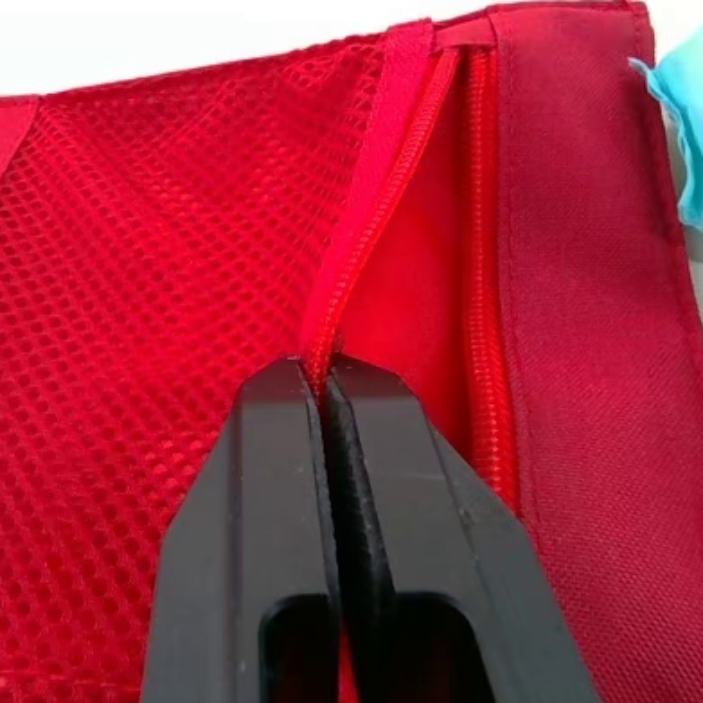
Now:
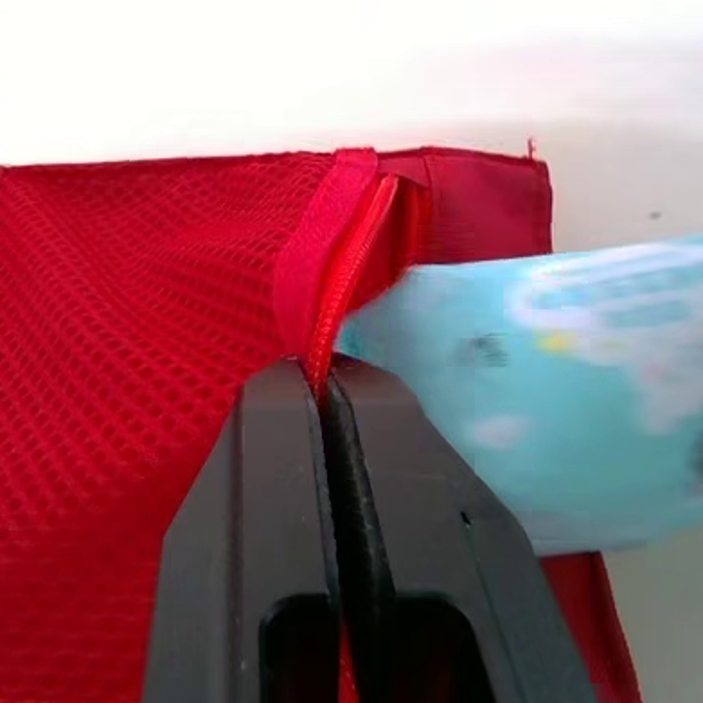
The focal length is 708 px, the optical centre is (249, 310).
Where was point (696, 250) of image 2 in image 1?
out of view
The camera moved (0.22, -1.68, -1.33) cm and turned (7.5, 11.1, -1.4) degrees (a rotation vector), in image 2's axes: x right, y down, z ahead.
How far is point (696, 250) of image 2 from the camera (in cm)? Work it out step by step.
Match in image 1: out of view, so can't triangulate
Estimated depth ≈ 10.8 cm
